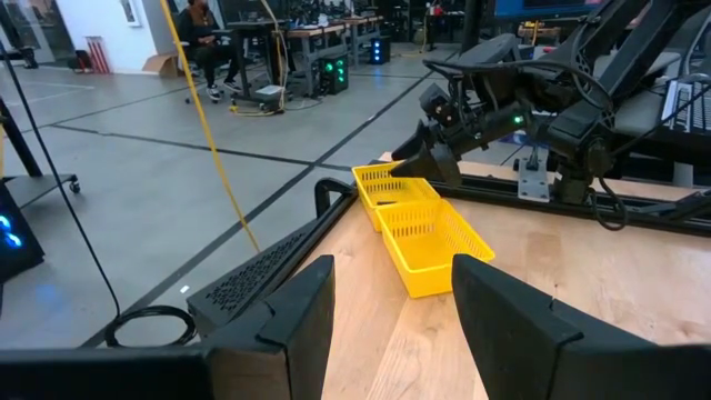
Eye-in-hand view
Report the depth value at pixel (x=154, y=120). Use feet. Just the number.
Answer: 13.7
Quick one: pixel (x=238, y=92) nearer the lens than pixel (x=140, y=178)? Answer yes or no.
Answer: no
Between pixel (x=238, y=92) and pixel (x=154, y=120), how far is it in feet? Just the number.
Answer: 3.5
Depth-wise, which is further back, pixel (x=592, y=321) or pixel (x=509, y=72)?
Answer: pixel (x=509, y=72)
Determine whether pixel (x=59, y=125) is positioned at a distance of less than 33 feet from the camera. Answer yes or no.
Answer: yes
